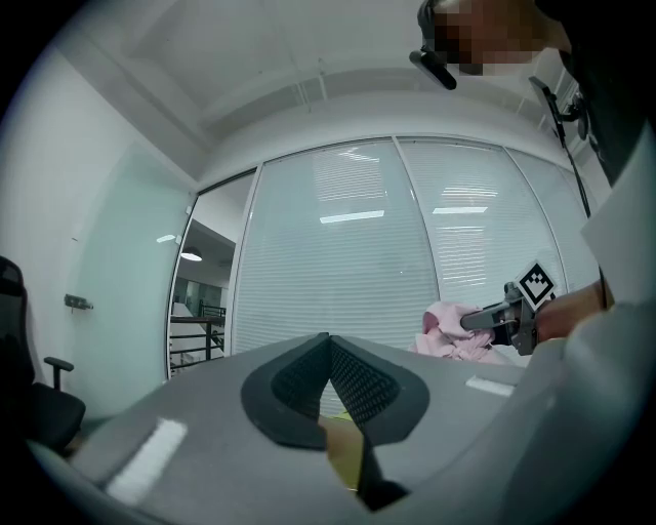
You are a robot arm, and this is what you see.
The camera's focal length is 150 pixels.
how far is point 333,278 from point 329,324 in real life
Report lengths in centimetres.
Roughly 22.7 centimetres
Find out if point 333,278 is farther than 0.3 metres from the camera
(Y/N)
Y
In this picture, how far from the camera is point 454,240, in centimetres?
Roughly 69.5 centimetres
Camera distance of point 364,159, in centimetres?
Roughly 98.1 centimetres
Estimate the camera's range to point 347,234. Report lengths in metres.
Roughly 0.829 metres
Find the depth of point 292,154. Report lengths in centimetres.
Roughly 115.8 centimetres
